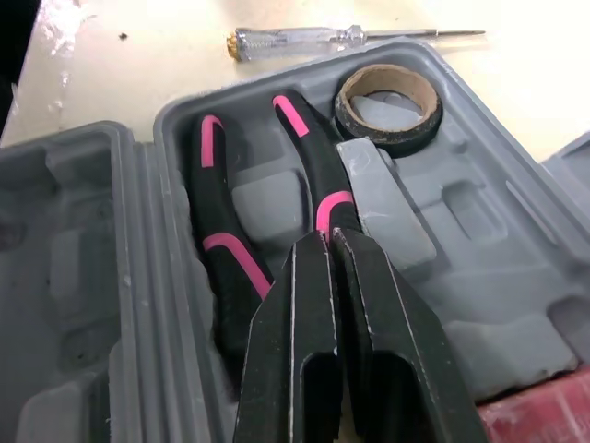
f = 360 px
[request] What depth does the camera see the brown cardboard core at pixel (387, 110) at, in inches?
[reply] 5.7 inches
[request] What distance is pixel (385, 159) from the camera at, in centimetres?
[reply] 12.9 centimetres
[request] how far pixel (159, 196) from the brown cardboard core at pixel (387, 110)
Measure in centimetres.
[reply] 9.3 centimetres
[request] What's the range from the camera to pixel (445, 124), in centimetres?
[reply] 13.9 centimetres
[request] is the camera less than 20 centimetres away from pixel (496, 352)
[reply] Yes
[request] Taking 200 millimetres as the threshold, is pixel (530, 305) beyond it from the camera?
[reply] No
